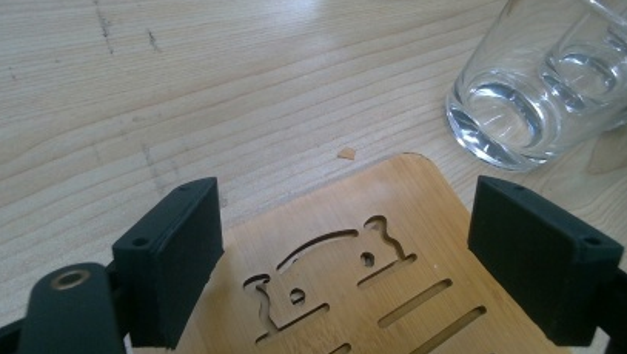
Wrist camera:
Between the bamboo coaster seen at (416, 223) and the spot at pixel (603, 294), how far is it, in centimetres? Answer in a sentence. As the crow flies, the spot at pixel (603, 294) to the bamboo coaster seen at (416, 223) is 8.0 cm.
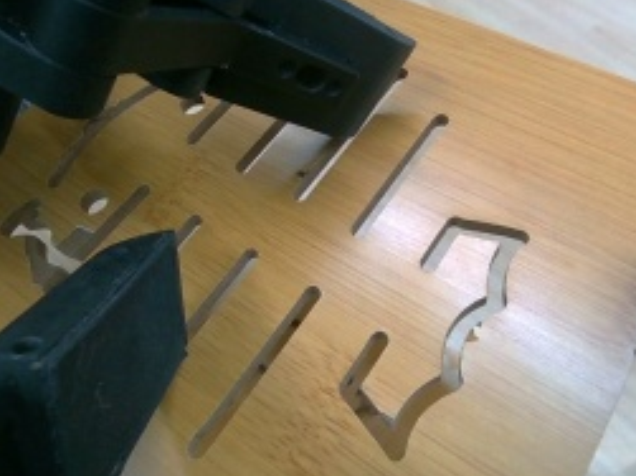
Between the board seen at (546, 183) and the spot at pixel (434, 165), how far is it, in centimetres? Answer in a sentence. As the crow flies, the spot at pixel (434, 165) to the board seen at (546, 183) is 2.0 cm.
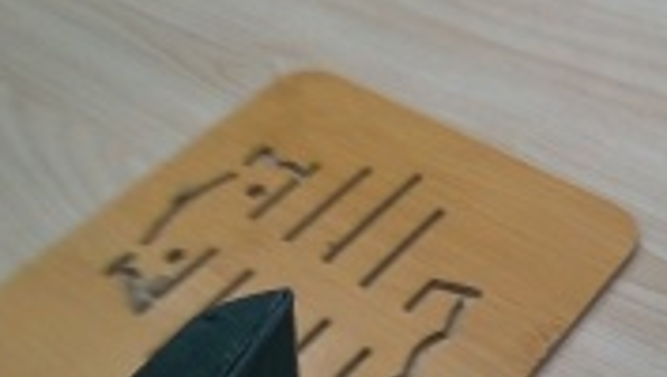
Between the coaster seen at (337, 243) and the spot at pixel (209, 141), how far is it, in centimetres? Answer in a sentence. As the crow flies, the spot at pixel (209, 141) to the coaster seen at (337, 243) is 6.8 cm.
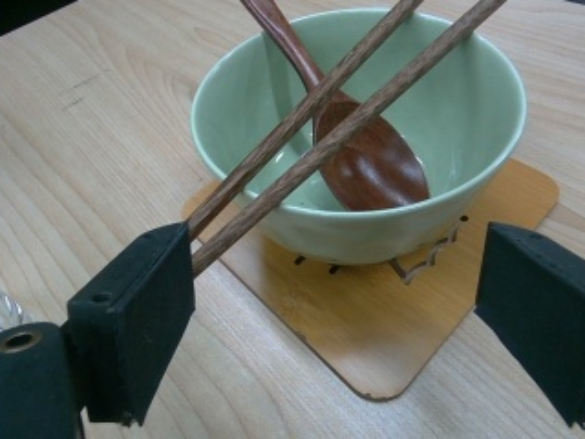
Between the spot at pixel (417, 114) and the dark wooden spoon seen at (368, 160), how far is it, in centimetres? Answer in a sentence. As the crow flies, the dark wooden spoon seen at (368, 160) to the spot at pixel (417, 114) is 4.3 cm.
